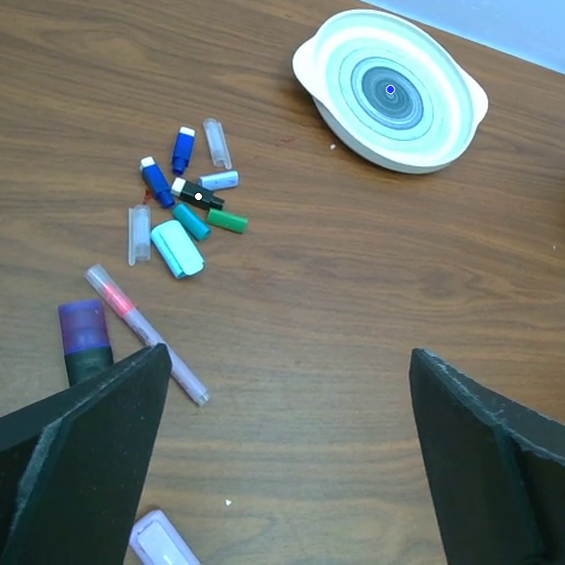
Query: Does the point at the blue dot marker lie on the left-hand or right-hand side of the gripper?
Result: Right.
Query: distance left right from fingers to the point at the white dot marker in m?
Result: Left by 0.079 meters.
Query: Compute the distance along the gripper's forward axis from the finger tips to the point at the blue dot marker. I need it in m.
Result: 0.381 meters.
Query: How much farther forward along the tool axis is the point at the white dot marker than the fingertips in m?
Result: 0.206 meters.
